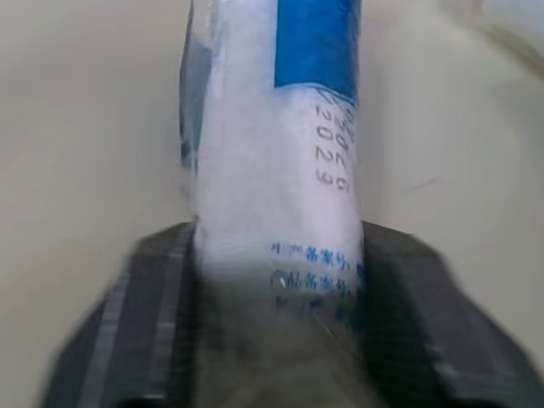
What distance is the spot at pixel (267, 289) from the camera at? Use a full sentence.
The estimated depth of the spot at pixel (267, 289) from the camera is 0.076 metres.
Give a pixel on a white bandage roll, and its distance along the optical axis in meters.
(279, 84), 0.092 metres
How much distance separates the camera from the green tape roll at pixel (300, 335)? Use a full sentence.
I can't spot any green tape roll.
Tell me which of the spot at pixel (526, 378) and the spot at pixel (537, 184) is more distant from the lens. Use a full sentence.
Looking at the spot at pixel (526, 378) and the spot at pixel (537, 184), the one further back is the spot at pixel (537, 184).
